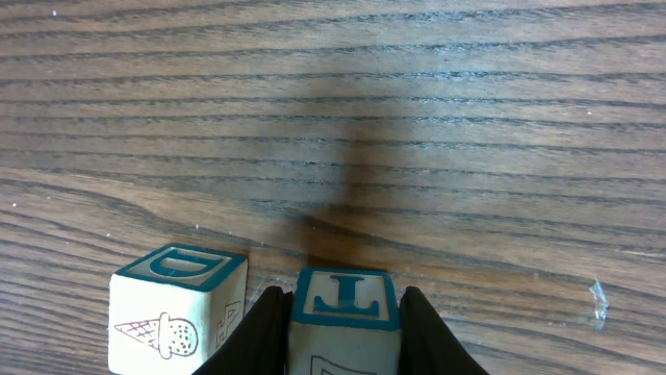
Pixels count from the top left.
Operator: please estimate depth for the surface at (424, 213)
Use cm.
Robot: 11.1 centimeters or so.
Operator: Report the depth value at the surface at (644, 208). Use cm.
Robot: About 10.5 centimeters.
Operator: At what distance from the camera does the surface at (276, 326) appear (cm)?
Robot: Close to 8.0 centimeters.
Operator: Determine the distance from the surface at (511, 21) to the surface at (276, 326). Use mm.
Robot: Roughly 109 millimeters in a straight line.
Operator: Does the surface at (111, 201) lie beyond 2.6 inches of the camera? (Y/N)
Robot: Y
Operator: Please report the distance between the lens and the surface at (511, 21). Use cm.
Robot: Around 10.1 centimeters.
